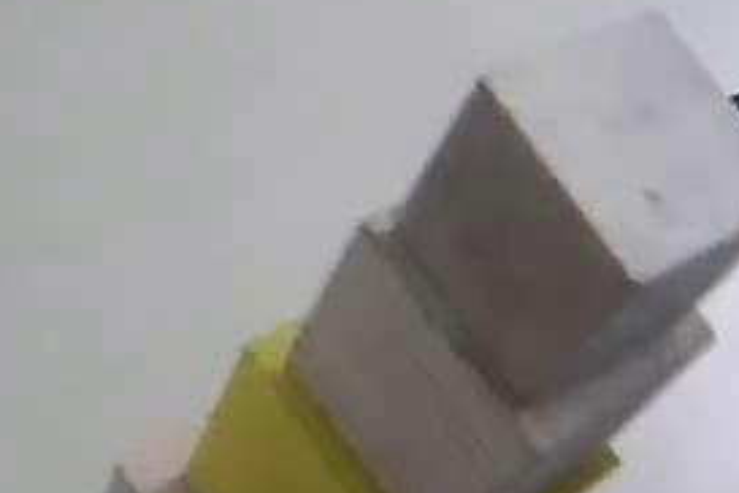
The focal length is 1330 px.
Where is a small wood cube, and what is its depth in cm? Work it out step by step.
Position in the image: (602, 182)
Edges: (447, 305), (718, 90)
Span in the image = sqrt((718 - 447)^2 + (305 - 90)^2) = 346 px
Real span ≈ 5.4 cm
Distance = focal length * real span / span in the image = 1330 * 5.4 / 346 = 20.8 cm
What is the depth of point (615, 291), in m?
0.19
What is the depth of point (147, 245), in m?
0.43
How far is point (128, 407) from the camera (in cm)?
40.2
